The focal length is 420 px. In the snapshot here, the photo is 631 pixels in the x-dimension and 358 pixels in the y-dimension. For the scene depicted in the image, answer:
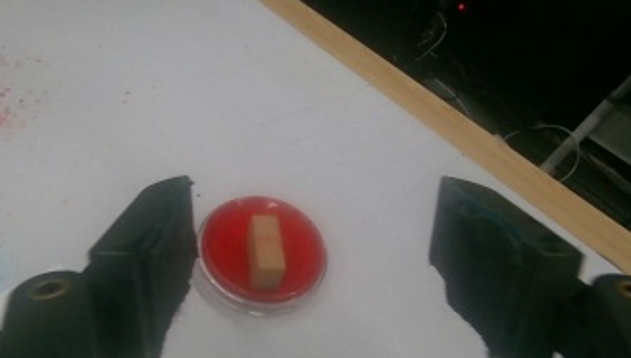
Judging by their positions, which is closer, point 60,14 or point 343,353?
point 343,353

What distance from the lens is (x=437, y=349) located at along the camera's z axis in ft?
0.823

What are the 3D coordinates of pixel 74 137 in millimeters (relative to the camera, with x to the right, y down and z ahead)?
(-172, -30, 284)

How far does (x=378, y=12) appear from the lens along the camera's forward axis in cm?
169.4

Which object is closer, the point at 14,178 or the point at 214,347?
the point at 214,347

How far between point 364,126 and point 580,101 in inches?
54.48

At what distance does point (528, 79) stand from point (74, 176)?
168.5cm

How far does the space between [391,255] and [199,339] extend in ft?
0.468

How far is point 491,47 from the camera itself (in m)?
1.720

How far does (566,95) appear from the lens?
1.510 metres

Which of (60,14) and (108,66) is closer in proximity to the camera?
(108,66)

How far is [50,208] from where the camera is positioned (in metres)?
0.240

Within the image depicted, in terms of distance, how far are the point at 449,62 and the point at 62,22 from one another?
1.705m

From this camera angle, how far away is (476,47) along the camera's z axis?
177.4cm

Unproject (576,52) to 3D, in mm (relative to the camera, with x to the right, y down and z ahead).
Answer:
(855, -414, 1468)

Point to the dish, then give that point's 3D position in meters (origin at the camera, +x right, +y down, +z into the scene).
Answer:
(226, 249), at (-0.053, 0.042, 0.241)

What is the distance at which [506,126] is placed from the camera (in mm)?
1691

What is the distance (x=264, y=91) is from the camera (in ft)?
1.271
